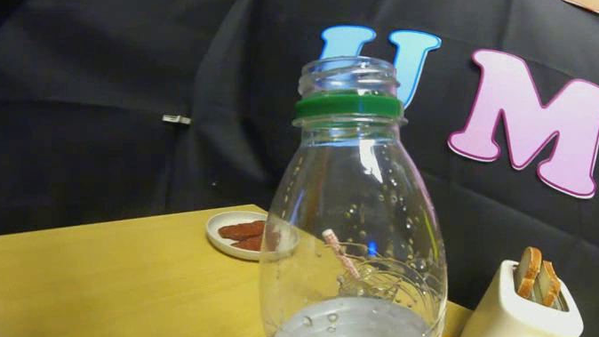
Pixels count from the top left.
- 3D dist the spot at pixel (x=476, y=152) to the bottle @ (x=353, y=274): 572mm
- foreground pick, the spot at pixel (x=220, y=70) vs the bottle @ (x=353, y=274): The bottle @ (x=353, y=274)
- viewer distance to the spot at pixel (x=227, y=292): 411mm
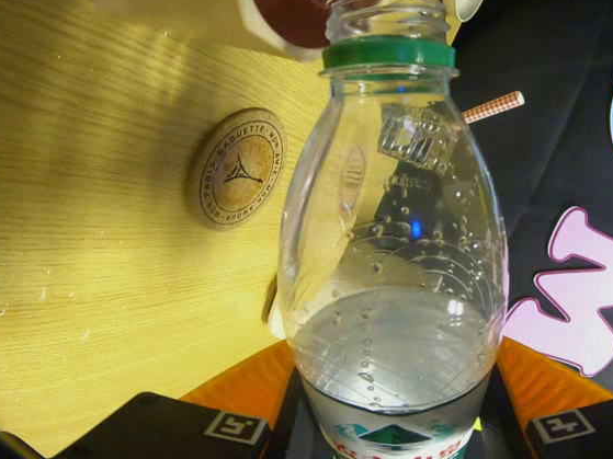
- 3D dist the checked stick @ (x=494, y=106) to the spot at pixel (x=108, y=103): 304mm
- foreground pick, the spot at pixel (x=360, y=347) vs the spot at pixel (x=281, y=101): The spot at pixel (x=360, y=347)
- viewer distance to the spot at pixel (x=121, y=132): 164mm
